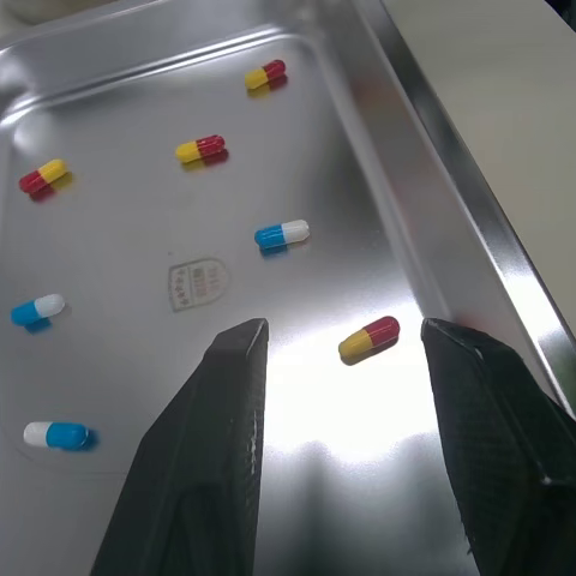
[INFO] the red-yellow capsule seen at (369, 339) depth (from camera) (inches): 5.7
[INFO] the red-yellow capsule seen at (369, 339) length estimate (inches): 0.8
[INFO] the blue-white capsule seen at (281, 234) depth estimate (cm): 16.8
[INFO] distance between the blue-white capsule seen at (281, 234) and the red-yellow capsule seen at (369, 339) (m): 0.050
